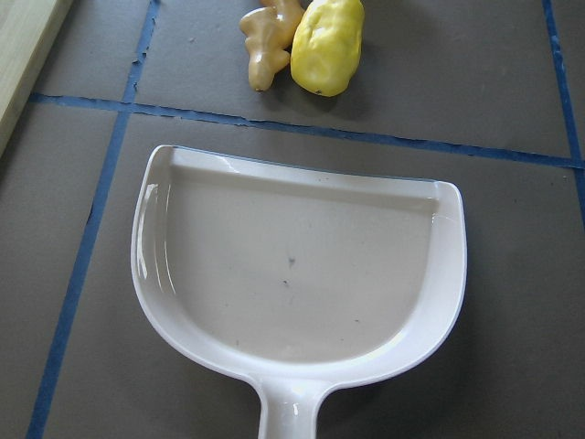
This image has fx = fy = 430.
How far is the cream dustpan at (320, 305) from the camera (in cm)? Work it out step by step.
True span ≈ 21.4 cm
Edge pixels: (133, 281), (453, 323)
Apparent span = √((453 − 133)² + (323 − 281)²) = 323 px
Distance from the camera = focal length × true span ÷ apparent span = 430 × 21.4 ÷ 323 = 28.5 cm
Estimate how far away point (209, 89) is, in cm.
37.1
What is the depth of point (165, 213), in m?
0.32
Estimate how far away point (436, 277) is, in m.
0.32
